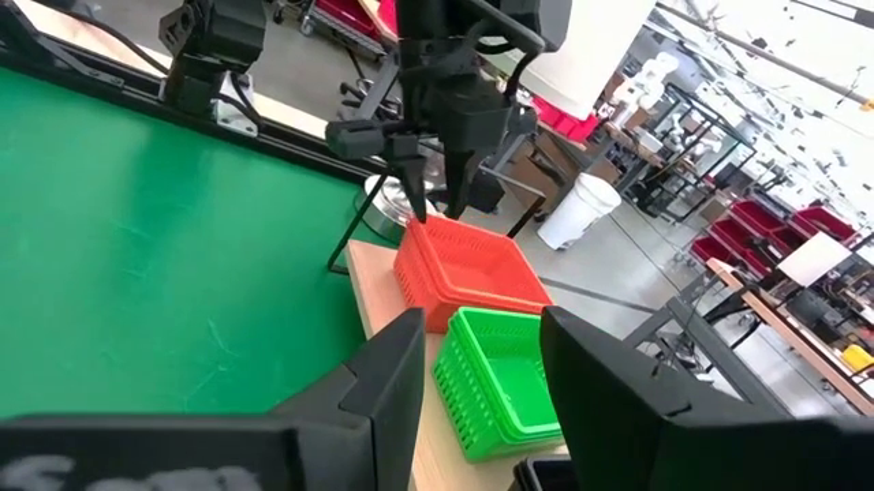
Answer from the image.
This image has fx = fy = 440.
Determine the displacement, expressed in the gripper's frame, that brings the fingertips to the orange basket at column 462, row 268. Right: 0.017 m; down: 0.143 m; forward: 0.371 m
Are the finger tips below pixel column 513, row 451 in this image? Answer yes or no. No
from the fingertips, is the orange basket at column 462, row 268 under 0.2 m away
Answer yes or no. No
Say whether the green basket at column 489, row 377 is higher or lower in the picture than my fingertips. Lower
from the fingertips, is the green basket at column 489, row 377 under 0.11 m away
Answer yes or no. No
